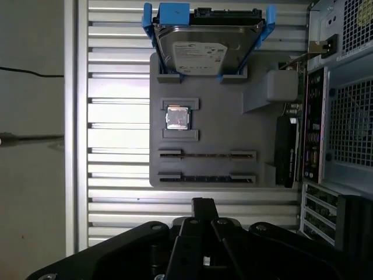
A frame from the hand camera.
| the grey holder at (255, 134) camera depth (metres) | 0.353 |
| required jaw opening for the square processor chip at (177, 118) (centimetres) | 3.4 |
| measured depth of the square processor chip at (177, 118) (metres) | 0.341 |
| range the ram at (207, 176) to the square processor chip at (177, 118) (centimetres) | 10.1 |
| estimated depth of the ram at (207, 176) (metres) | 0.355 |
